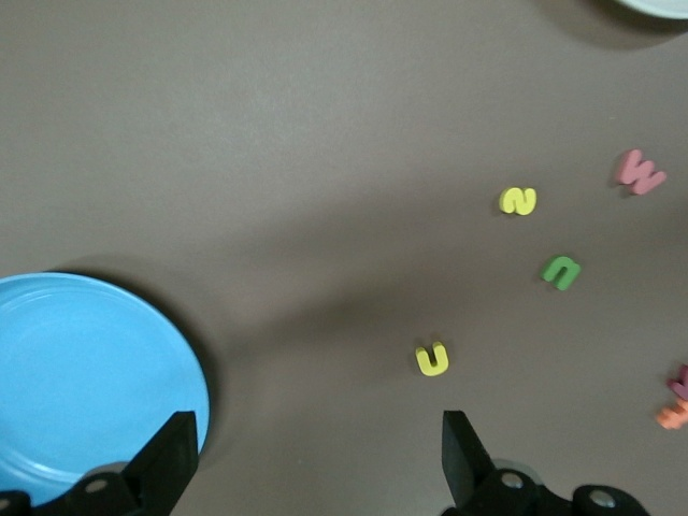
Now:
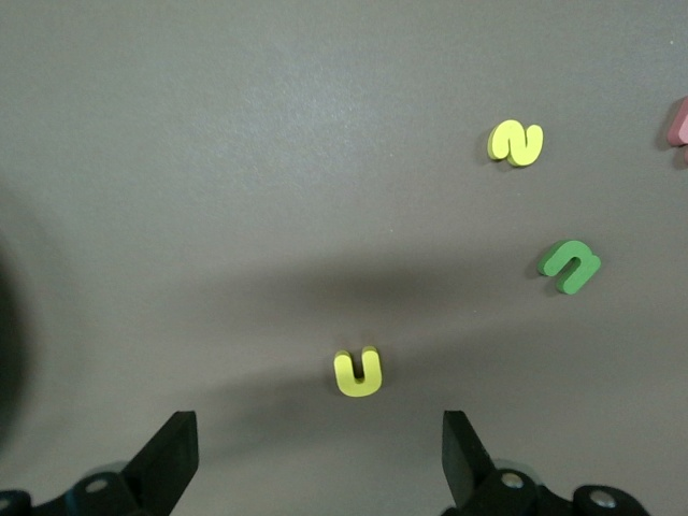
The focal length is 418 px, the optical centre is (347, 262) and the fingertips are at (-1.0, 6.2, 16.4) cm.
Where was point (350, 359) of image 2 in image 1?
[426, 352]
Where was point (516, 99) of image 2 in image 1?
[515, 171]
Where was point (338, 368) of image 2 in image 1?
[419, 359]
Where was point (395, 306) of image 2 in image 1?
[450, 315]
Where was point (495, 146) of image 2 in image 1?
[505, 205]
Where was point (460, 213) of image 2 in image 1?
[486, 248]
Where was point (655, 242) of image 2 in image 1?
[614, 248]
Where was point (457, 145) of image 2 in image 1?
[478, 204]
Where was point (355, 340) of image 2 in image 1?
[427, 339]
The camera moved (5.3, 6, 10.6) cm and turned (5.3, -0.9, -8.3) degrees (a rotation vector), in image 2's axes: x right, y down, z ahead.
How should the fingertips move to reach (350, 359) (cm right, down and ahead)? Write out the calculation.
In image 1: (426, 352)
Lens distortion: small
Without the rotation = (426, 352) rotated by (-5.3, 0.9, 8.3) degrees = (418, 405)
Disparity in x = 418 − 350 = 68 px
Pixels from centre = 418 − 347 = 71 px
Depth = (focal length × move right − pixels from centre × move ahead) ÷ disparity = (418 × 5.3 − 71 × 10.6) ÷ 68 = (2215.4 − 752.6) ÷ 68 = 1462.8 ÷ 68 = 21.5 cm
Right of the camera = (x − centre x) × depth ÷ focal length = (350 − 347) × 21.5 ÷ 418 = 0.2 cm
Down from the camera = (y − centre y) × depth ÷ focal length = (359 − 262) × 21.5 ÷ 418 = 5.0 cm
From the fingertips = (right, down, depth) − fingertips = (0.2, 5.0, 21.5) − (-1.0, 6.2, 16.4) = (1.2, -1.2, 5.1) cm
Between the fingers? no
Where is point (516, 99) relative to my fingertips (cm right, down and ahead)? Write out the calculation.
In image 1: (515, 171)
Lens distortion: small
Without the rotation = (515, 171) rotated by (-5.3, 0.9, 8.3) degrees = (529, 236)
Disparity in y = 236 − 99 = 137 px
Pixels from centre = 236 − 262 = -26 px
Depth = (focal length × move down − pixels from centre × move ahead) ÷ disparity = (418 × 6 − (-26) × 10.6) ÷ 137 = (2508 − (-275.6)) ÷ 137 = 2783.6 ÷ 137 = 20.3 cm
Right of the camera ≈ 8.3 cm
Down from the camera ≈ -8.1 cm
From the fingertips = (right, down, depth) − fingertips = (8.3, -8.1, 20.3) − (-1.0, 6.2, 16.4) = (9.3, -14.3, 3.9) cm
Between the fingers? no
